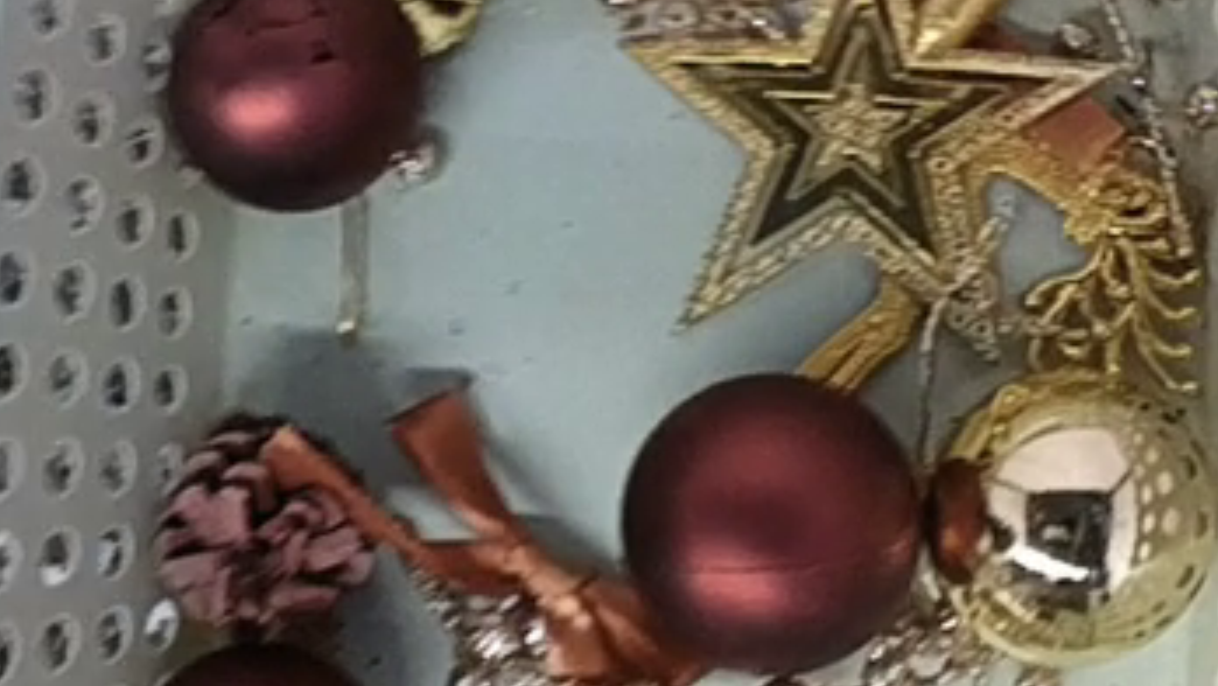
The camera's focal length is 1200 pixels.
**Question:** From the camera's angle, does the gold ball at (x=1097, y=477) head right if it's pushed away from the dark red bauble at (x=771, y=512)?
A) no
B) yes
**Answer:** B

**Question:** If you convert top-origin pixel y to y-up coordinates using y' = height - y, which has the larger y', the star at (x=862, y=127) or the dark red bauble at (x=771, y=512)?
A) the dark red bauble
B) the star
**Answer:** B

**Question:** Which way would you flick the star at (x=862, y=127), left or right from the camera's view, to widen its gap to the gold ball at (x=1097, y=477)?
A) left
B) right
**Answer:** A

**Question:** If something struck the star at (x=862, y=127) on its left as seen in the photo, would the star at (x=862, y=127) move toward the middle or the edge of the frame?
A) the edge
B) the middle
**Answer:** A

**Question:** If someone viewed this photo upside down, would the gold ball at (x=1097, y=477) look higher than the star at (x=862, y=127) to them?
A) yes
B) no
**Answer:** A

